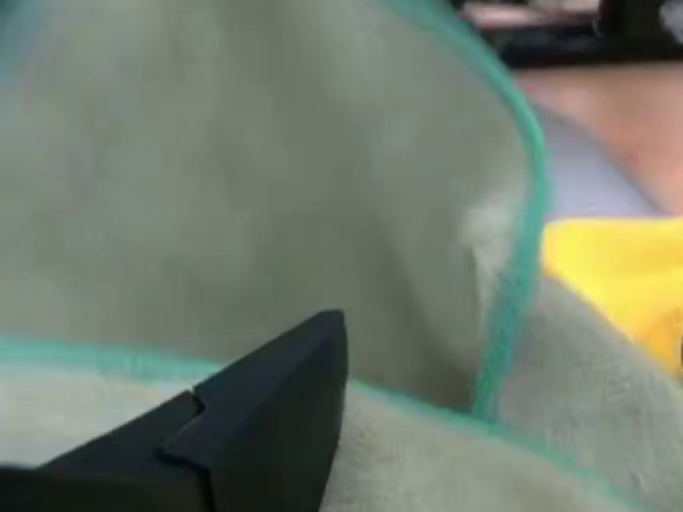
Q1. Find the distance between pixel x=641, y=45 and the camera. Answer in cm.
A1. 51.0 cm

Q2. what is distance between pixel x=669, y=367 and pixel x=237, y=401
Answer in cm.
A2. 22.8 cm

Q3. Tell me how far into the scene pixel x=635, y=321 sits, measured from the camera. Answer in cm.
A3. 28.0 cm

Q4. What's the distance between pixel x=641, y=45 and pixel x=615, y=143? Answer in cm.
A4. 14.4 cm

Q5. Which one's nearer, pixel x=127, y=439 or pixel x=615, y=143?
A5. pixel x=127, y=439

